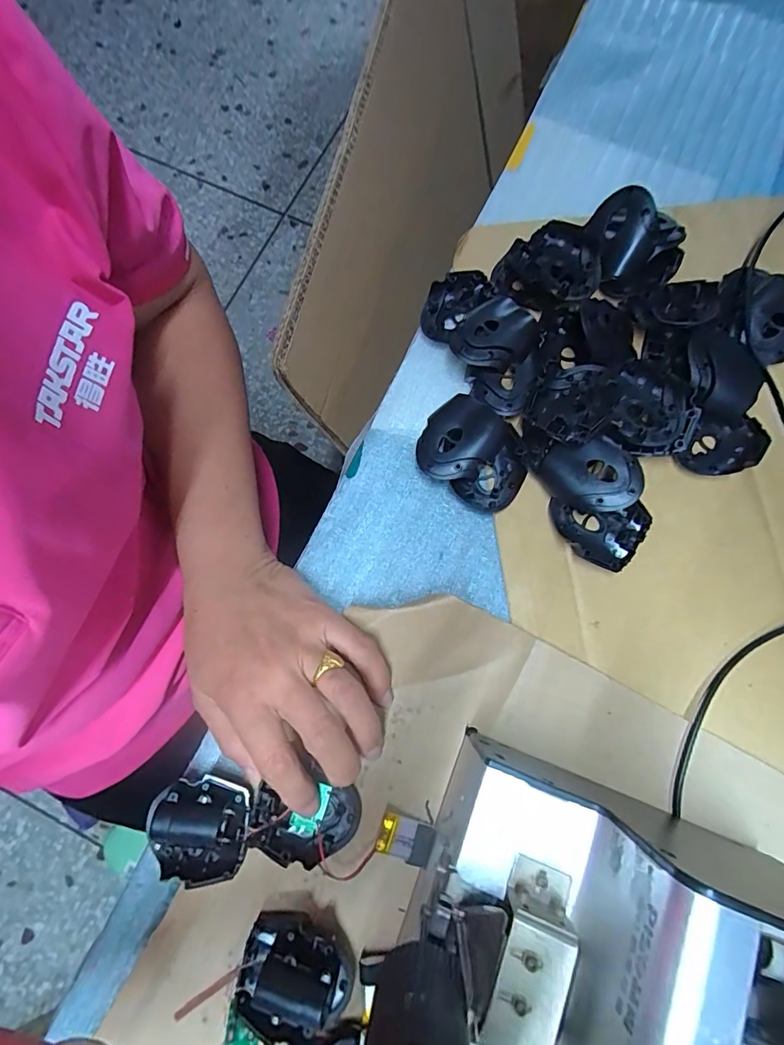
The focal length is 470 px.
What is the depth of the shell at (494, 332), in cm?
32.2
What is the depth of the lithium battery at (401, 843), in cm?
26.8
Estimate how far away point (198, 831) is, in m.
0.261
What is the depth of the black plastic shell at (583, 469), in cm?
30.2
